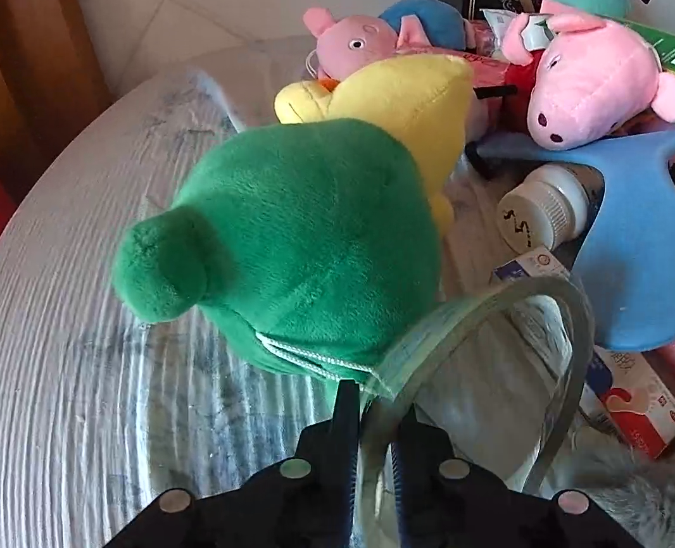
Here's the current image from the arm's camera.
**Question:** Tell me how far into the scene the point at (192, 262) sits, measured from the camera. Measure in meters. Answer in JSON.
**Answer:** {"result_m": 0.129}

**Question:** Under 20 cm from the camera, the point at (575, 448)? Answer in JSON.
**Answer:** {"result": true}

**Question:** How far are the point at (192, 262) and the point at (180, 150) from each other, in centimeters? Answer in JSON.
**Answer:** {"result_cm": 27.0}

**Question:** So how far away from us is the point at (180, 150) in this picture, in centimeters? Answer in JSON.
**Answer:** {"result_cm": 34.9}

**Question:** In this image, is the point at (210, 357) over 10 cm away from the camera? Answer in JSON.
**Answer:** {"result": true}

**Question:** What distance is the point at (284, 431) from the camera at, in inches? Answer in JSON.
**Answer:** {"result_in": 6.8}

